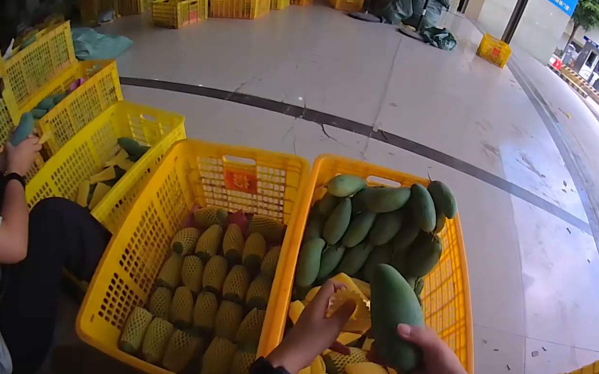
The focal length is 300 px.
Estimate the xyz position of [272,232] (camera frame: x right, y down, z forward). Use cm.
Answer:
(-8.7, 14.3, 92.6)

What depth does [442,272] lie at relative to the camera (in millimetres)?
682

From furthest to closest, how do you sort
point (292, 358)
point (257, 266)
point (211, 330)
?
point (257, 266)
point (211, 330)
point (292, 358)

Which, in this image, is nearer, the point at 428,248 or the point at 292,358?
the point at 292,358

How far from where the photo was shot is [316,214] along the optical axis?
32.04 inches

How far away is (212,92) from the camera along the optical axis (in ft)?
5.296

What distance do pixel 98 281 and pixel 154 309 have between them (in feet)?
0.720

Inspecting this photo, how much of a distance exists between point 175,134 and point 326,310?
0.758m

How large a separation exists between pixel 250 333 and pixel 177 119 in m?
0.680

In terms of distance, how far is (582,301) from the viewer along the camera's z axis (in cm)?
79.3

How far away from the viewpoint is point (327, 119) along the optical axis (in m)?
1.484

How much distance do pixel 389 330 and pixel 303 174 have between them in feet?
1.726

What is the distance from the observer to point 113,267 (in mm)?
563

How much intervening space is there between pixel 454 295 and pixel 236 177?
2.246 feet

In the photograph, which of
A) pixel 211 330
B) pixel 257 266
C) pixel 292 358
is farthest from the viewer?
pixel 257 266

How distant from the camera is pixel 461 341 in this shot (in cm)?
48.1

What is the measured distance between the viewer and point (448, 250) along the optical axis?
26.85 inches

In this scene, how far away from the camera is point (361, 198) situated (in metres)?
0.760

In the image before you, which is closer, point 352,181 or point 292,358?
point 292,358

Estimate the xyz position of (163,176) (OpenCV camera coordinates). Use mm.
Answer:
(-377, -38, 756)

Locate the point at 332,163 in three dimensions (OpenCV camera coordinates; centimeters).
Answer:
(8.9, -6.4, 81.1)

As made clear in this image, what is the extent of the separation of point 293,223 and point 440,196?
387mm

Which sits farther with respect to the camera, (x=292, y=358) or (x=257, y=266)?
(x=257, y=266)
